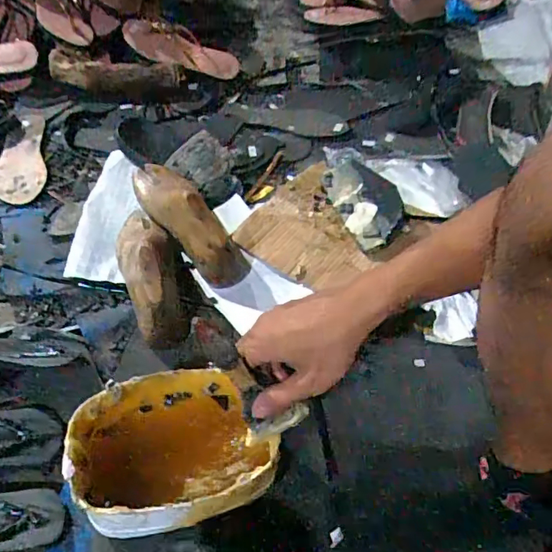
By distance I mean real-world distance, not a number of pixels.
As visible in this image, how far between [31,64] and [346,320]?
87.2 centimetres

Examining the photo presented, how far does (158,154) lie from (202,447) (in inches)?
25.14

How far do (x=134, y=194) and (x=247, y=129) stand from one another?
0.25m

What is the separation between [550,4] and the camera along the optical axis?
3.845ft

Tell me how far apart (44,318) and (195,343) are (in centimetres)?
21.0

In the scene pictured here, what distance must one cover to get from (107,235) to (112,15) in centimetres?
55.8

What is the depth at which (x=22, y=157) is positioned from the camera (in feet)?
2.62

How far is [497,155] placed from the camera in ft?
3.07

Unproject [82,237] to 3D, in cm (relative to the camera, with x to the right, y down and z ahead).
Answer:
(-28.2, -5.6, 70.4)

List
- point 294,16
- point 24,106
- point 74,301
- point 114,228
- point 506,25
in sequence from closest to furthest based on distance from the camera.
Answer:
point 74,301, point 114,228, point 24,106, point 294,16, point 506,25

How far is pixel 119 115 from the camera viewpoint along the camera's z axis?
0.92m

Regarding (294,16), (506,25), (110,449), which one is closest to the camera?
(110,449)

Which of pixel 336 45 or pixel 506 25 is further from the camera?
pixel 506 25

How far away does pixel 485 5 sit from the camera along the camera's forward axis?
1182 mm

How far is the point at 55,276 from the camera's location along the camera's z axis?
26.17 inches

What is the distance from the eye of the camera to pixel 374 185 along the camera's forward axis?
0.72m

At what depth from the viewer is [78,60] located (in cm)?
90.0

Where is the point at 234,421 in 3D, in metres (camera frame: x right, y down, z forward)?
(-0.044, 0.150, 0.506)

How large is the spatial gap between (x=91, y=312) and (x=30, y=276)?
0.11 metres

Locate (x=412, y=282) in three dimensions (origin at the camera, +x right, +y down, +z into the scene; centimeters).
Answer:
(9.8, 0.6, 38.0)

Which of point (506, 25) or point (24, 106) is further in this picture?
point (506, 25)

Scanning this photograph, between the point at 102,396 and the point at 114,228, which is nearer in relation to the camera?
the point at 102,396

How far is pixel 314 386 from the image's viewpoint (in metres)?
0.40
